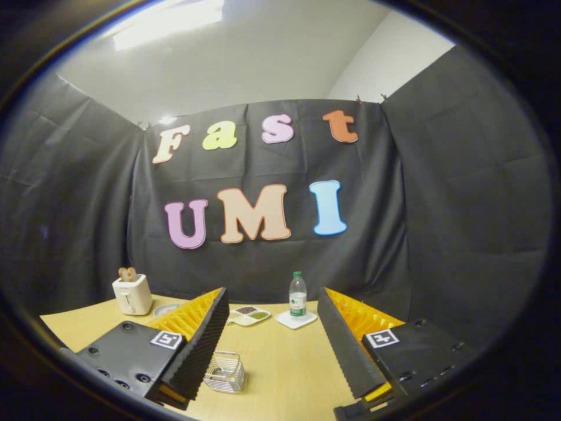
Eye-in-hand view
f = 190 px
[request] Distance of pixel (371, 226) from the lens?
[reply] approx. 85 cm
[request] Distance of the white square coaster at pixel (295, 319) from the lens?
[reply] approx. 58 cm
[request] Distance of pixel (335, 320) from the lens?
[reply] approx. 9 cm
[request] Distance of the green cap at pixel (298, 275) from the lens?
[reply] approx. 62 cm
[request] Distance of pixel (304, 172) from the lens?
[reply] approx. 97 cm
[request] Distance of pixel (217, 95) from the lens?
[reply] approx. 193 cm
